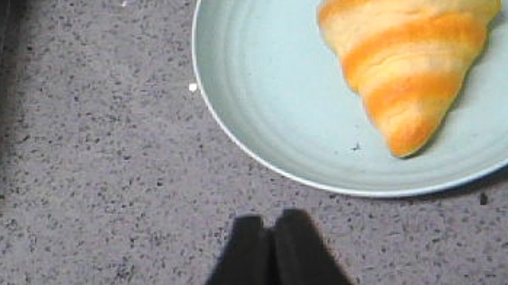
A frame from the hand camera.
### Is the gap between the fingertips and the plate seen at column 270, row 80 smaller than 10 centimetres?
no

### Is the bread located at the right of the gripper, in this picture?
yes

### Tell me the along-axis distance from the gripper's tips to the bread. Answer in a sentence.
The approach-axis offset between the TCP and the bread is 20.9 centimetres.

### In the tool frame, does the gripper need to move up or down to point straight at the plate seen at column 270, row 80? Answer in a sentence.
To aim directly at the plate seen at column 270, row 80, the end effector must shift, in its own frame, down.

